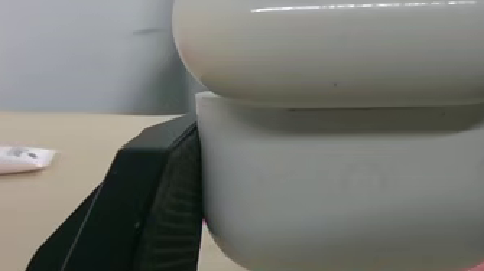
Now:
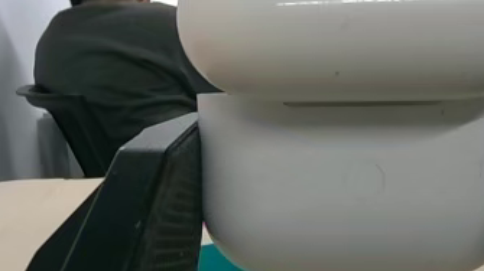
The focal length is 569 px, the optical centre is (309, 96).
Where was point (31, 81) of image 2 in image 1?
hidden
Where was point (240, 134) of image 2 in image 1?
moved
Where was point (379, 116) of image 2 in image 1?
moved
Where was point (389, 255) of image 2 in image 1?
moved
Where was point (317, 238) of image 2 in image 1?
moved
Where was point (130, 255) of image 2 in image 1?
on the gripper
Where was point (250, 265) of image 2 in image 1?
on the gripper
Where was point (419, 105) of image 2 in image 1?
moved
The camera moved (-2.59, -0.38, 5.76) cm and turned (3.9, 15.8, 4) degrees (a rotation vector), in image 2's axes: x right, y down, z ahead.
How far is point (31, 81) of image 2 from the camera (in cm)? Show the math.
Same point in image 1: hidden, so can't triangulate
Depth by eye: about 127.6 cm
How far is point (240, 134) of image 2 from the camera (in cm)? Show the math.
Same point in image 1: it moved, so can't triangulate
Depth by eye: about 8.7 cm
